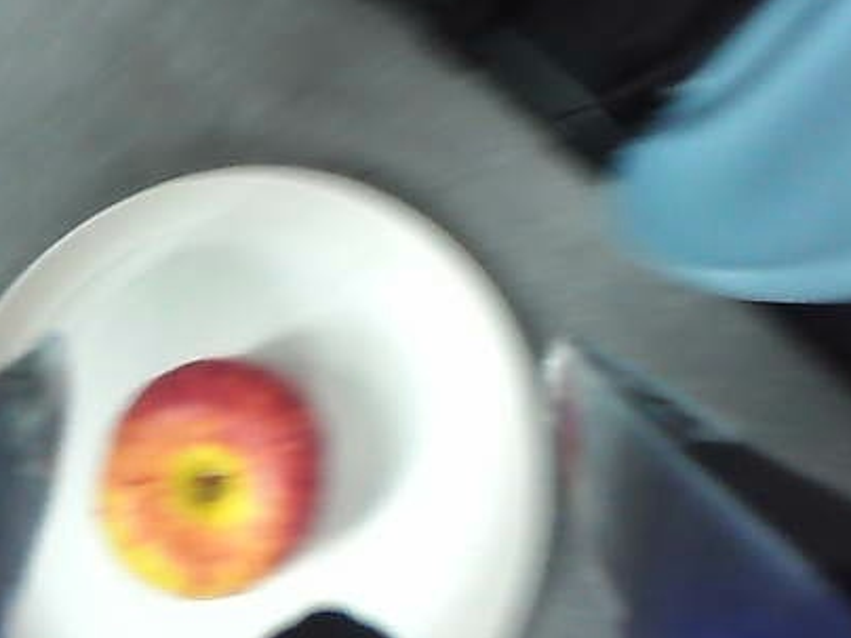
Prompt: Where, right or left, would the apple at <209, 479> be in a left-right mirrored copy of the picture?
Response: right

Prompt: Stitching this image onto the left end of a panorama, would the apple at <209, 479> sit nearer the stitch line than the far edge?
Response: no

